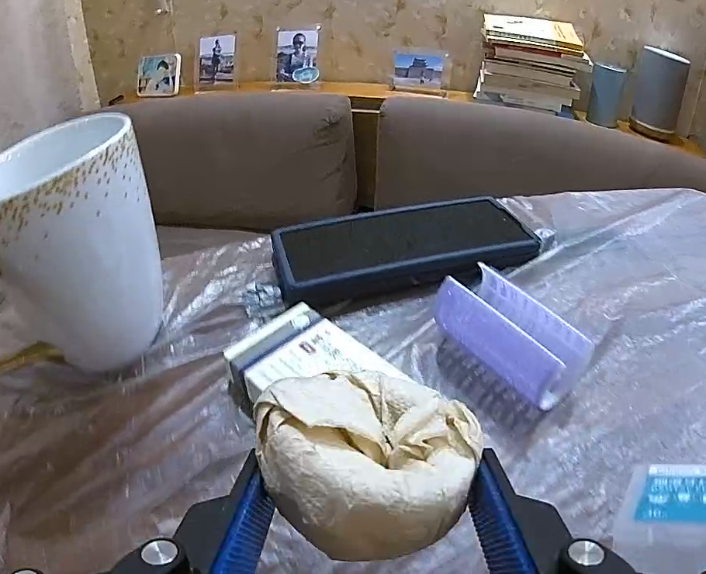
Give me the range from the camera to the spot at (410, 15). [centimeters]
113 centimeters

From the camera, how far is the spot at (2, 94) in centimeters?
96 centimeters

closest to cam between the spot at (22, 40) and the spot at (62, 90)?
the spot at (22, 40)

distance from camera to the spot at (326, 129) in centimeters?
109 centimeters

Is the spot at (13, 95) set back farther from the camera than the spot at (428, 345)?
yes

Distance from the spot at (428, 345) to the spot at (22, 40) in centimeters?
142 centimeters

